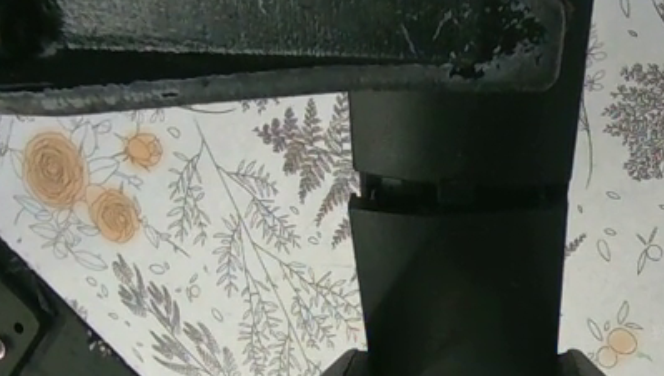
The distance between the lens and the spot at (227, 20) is 103 millimeters.
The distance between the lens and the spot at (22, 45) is 102 millimeters.
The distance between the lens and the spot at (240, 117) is 355 millimeters.
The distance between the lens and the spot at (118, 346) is 402 millimeters.
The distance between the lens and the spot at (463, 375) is 132 millimeters.
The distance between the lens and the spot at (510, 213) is 119 millimeters.
